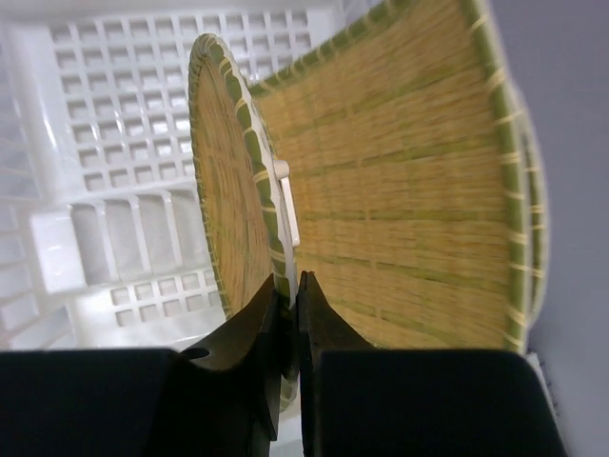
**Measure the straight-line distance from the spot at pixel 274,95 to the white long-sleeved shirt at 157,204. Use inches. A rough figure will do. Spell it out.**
not in this picture

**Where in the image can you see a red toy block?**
not visible

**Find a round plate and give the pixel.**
228,172

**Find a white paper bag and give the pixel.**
not in this picture

